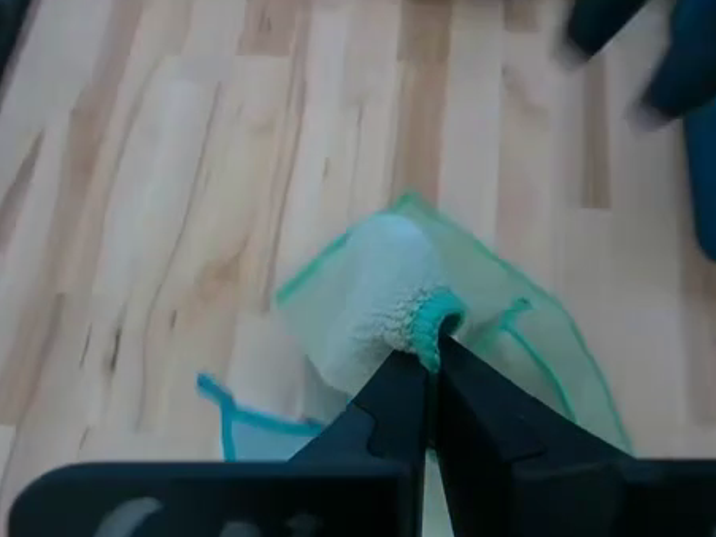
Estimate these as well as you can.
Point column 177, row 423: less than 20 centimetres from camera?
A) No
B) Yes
A
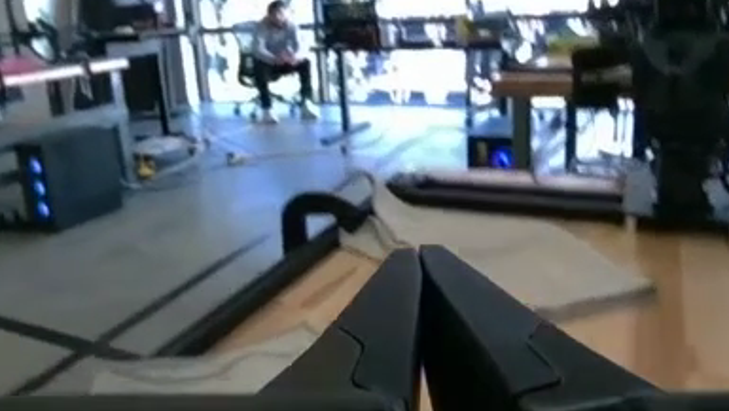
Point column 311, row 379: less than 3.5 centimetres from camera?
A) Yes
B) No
B
